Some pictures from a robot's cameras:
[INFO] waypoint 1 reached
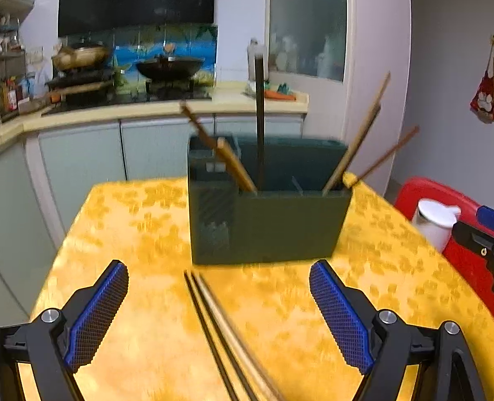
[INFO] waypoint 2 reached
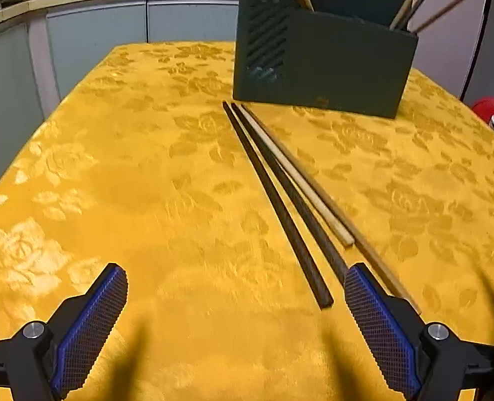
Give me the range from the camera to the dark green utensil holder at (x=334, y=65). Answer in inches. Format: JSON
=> {"result_in": 12.1}
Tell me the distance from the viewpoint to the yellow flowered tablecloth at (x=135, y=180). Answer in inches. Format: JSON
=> {"result_in": 8.8}
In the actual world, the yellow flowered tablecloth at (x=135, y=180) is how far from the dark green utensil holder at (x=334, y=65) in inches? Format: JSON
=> {"result_in": 9.5}
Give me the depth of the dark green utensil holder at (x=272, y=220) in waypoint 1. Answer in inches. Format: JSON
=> {"result_in": 12.3}
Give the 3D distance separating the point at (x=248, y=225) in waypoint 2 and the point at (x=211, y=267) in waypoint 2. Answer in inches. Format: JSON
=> {"result_in": 1.6}
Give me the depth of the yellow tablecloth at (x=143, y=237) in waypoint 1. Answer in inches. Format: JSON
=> {"result_in": 15.0}
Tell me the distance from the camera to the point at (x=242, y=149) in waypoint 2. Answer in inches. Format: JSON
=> {"result_in": 10.5}
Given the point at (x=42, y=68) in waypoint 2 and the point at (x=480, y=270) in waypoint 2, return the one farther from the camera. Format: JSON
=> {"result": "point at (x=42, y=68) in waypoint 2"}
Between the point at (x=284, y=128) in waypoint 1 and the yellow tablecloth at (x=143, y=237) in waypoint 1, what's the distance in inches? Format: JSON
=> {"result_in": 32.4}
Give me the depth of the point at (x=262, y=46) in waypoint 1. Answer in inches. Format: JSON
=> {"result_in": 49.4}
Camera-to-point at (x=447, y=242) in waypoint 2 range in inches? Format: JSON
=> {"result_in": 8.0}
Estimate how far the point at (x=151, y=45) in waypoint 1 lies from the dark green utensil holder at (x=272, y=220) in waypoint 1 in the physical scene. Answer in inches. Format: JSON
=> {"result_in": 52.7}
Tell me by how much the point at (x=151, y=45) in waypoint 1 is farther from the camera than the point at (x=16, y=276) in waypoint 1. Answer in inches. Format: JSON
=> {"result_in": 21.3}
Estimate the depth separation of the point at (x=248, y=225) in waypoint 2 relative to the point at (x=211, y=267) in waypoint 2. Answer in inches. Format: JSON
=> {"result_in": 1.1}
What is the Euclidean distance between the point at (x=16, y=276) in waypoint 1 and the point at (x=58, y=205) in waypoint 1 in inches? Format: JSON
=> {"result_in": 15.5}
